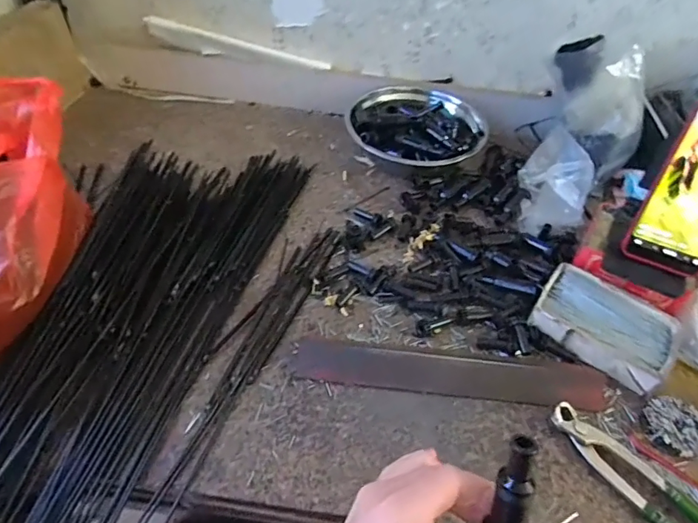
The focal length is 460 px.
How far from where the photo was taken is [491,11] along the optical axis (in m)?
0.689

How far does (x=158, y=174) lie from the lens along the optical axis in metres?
0.576

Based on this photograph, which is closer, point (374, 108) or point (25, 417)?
point (25, 417)

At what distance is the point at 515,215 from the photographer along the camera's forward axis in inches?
24.00

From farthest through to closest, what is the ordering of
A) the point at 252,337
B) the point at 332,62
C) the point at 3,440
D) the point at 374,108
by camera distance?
1. the point at 332,62
2. the point at 374,108
3. the point at 252,337
4. the point at 3,440

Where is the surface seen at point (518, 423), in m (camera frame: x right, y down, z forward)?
(0.155, 0.148, 0.418)

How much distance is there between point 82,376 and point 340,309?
0.248 metres

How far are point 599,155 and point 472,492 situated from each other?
571 millimetres

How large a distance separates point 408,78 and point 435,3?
0.119 meters

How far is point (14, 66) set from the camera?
621 millimetres

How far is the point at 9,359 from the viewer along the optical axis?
1.300 ft

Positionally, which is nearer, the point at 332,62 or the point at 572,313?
the point at 572,313

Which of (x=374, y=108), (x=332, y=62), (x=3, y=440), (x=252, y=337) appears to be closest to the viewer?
(x=3, y=440)

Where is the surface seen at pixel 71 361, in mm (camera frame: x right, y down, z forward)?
(-250, 90, 411)

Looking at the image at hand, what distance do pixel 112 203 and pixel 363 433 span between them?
387mm

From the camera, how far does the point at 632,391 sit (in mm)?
443

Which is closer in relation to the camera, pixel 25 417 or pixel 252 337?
pixel 25 417

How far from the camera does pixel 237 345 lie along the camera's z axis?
45.5 centimetres

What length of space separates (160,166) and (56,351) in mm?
270

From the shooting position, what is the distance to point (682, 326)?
47.3 cm

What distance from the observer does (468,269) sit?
1.728 ft

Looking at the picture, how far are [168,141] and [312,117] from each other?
237mm

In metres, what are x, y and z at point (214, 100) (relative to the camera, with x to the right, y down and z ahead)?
(-0.227, -0.272, 0.773)
